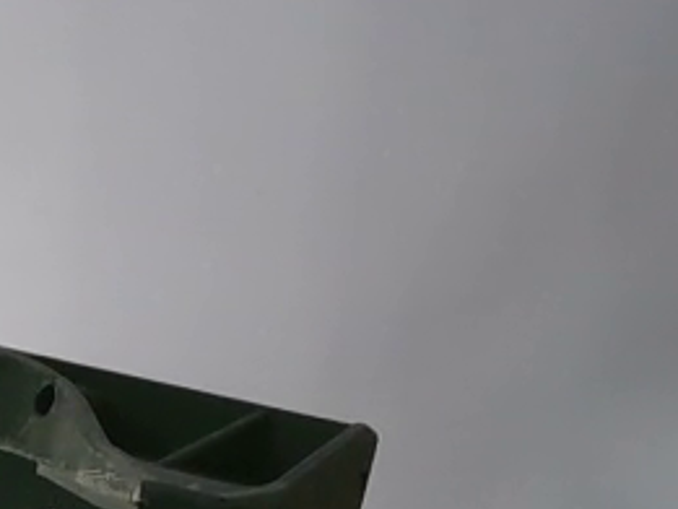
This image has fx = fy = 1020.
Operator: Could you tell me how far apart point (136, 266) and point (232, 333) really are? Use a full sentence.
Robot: The distance from point (136, 266) to point (232, 333) is 8.2cm.
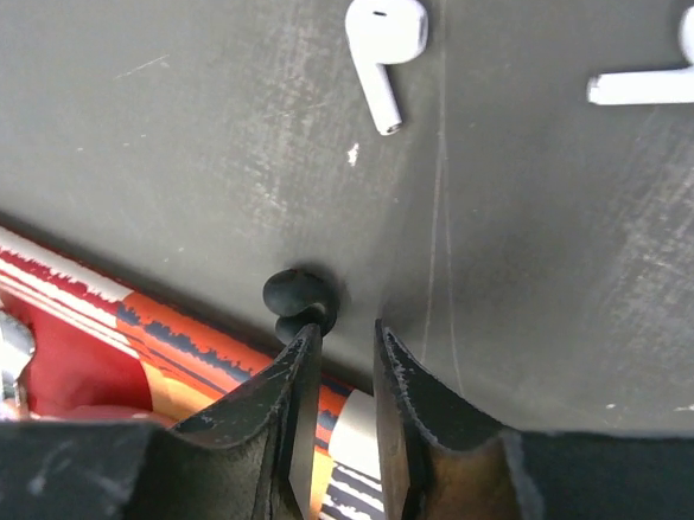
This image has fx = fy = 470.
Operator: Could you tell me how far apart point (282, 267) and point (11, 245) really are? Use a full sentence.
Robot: The distance from point (282, 267) to point (11, 245) is 12.0cm.
